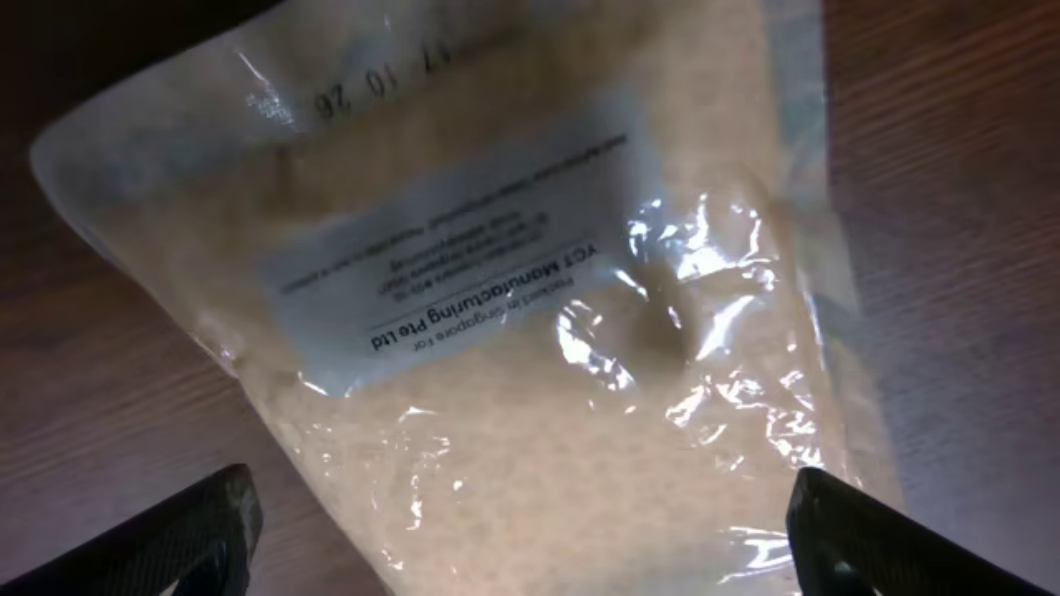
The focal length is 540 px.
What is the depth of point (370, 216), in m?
0.099
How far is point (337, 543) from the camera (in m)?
0.161
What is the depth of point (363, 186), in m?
0.099
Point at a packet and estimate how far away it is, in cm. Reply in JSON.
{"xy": [461, 207], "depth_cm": 9.8}
